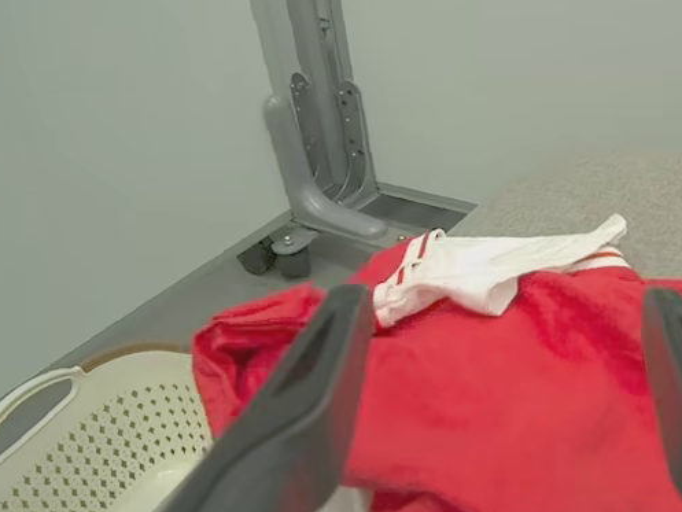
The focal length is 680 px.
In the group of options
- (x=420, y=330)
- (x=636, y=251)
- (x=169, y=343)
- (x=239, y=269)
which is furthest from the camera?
(x=239, y=269)

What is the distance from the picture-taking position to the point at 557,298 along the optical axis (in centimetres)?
24.4

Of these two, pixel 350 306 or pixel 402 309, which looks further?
pixel 402 309

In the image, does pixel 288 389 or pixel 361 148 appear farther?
pixel 361 148

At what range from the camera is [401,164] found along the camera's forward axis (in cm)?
104.2

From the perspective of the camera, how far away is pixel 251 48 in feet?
2.97

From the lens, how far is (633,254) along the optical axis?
32.9 centimetres

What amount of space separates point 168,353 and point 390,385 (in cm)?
51.6

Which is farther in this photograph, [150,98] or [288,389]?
[150,98]

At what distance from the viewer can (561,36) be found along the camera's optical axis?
2.509 feet

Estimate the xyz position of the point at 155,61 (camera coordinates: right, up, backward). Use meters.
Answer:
(-0.201, 0.219, -0.818)

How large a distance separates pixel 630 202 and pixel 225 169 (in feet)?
2.10

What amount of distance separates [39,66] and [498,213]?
20.76 inches

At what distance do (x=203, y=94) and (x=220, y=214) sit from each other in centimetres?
15.7

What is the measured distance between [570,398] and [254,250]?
83.1 cm

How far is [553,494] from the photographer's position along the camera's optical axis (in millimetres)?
173

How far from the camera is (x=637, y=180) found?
400mm

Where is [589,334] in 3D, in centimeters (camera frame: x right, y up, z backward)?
(9.2, -2.9, -23.6)

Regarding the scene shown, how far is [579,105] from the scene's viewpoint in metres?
0.79

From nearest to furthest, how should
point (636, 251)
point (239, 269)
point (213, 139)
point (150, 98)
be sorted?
1. point (636, 251)
2. point (150, 98)
3. point (213, 139)
4. point (239, 269)

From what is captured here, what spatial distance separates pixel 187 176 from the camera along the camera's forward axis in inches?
35.04

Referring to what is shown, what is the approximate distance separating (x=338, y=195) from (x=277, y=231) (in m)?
0.13

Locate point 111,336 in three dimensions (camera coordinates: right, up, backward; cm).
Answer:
(-26.6, -9.8, -87.5)
